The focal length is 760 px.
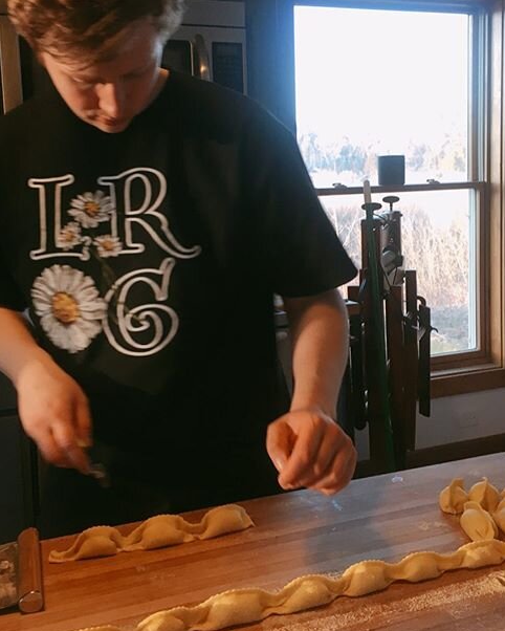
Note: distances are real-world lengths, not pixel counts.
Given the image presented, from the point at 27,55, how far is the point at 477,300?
6.47ft

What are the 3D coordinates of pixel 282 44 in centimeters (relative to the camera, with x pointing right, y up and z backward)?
(8, 75, -210)

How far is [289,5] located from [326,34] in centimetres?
61

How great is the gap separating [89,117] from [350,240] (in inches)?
79.2

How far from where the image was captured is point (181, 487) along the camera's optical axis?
0.99 metres

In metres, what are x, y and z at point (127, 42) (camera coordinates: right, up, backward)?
(-0.13, 0.29, -0.79)

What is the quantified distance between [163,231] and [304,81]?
1930mm

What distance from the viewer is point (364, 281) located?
7.26 feet

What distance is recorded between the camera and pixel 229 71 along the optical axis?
6.64 feet

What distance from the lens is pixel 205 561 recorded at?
0.86 meters

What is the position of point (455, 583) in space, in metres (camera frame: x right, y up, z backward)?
(0.21, -0.28, -0.80)

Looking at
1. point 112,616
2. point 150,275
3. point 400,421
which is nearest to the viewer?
point 112,616

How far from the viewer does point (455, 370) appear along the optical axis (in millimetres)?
3002

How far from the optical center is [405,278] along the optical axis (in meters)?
2.33

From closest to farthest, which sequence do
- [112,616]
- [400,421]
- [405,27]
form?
[112,616], [400,421], [405,27]

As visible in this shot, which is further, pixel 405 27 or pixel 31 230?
pixel 405 27

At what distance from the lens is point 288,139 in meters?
0.95

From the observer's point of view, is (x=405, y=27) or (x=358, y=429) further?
(x=405, y=27)

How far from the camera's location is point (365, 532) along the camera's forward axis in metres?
0.91

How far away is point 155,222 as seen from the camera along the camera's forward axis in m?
0.92

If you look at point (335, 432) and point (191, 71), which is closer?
point (335, 432)

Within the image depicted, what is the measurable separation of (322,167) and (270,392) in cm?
187

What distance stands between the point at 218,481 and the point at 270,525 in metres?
0.11
